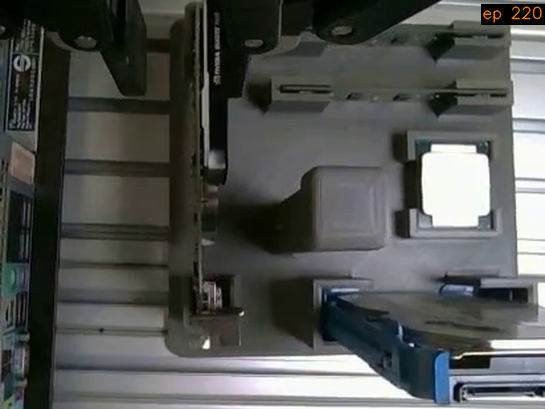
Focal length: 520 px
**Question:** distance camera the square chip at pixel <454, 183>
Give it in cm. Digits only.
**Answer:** 32.3

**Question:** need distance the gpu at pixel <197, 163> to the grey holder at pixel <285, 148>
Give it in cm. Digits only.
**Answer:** 9.2

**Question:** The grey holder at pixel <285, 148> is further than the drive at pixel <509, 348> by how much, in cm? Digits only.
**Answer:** 14.7

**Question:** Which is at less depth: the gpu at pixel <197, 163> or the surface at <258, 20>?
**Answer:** surface at <258, 20>

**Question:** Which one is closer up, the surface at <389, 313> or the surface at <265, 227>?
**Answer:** surface at <389, 313>

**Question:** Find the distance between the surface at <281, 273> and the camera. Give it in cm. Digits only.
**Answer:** 31.8

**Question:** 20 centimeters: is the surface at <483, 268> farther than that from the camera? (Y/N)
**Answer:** Y

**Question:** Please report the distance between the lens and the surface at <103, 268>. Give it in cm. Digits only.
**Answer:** 30.9

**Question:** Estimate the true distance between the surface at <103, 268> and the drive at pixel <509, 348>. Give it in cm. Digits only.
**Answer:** 22.4

